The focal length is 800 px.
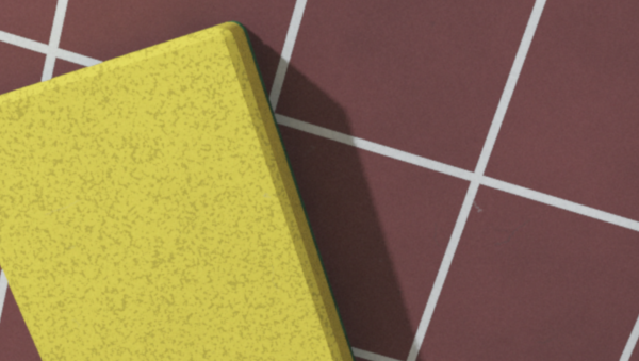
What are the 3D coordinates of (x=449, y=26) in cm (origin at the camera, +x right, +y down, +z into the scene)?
(3.4, -4.0, 20.7)

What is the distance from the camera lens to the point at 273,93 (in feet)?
0.696

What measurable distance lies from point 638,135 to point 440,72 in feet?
0.183

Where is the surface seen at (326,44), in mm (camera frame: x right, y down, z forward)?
(2, -35, 209)

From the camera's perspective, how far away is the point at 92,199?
0.187 m

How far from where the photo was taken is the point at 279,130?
0.213 m

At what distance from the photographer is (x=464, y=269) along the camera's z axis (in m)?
0.223

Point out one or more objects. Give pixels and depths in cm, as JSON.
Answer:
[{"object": "sponge", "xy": [163, 251], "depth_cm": 19.0}]

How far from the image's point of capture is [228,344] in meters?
0.195

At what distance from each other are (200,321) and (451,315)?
7.3cm

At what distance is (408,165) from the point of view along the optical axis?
21.6 centimetres

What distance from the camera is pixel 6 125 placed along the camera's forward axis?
0.601ft

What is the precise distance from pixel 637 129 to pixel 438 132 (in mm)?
53

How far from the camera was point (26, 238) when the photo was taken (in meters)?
0.190
